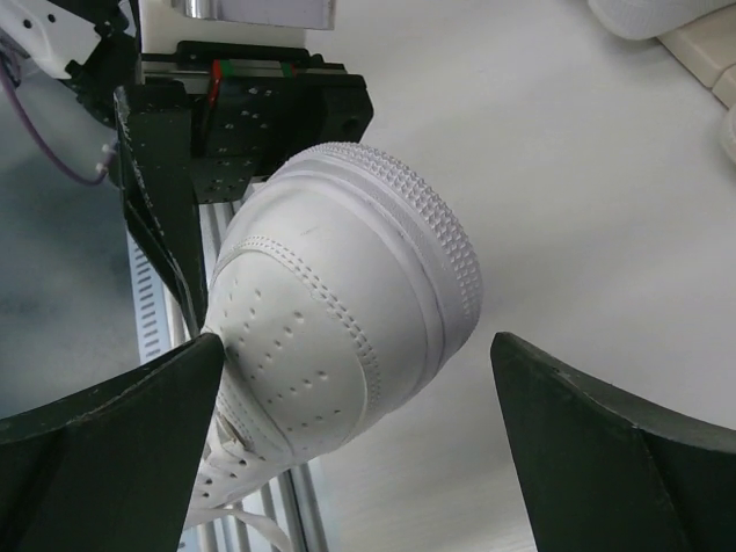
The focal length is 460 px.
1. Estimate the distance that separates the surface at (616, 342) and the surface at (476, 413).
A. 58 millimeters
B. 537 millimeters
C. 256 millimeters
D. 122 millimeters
D. 122 millimeters
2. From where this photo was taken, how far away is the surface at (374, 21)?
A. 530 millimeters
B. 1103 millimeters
A. 530 millimeters
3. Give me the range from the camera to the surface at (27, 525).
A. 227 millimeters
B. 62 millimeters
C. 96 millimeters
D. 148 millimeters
B. 62 millimeters
